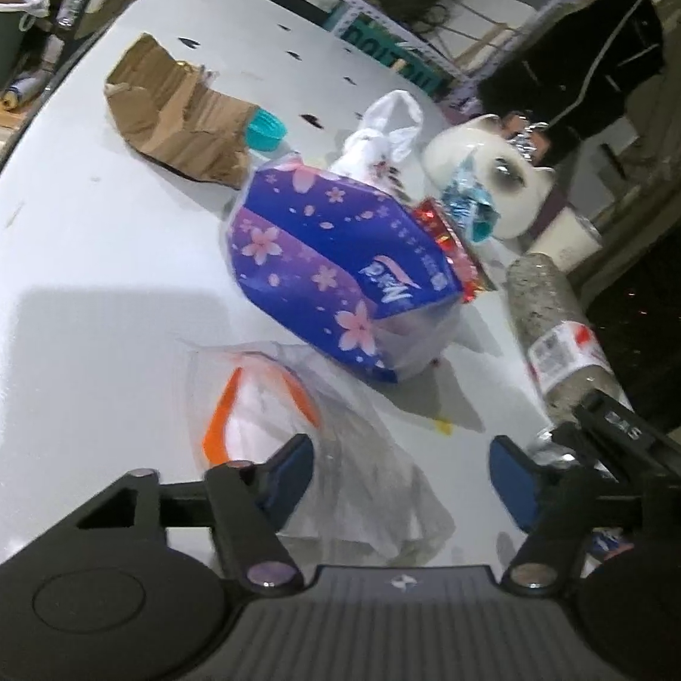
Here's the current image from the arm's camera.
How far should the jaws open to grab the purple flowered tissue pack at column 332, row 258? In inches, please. 3.1 in
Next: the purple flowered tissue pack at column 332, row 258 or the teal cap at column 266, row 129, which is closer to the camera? The purple flowered tissue pack
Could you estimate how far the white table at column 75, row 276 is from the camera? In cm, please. 14.4 cm
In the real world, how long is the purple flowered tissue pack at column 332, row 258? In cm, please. 11.9 cm
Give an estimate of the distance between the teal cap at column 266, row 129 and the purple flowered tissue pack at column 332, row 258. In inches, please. 7.1 in
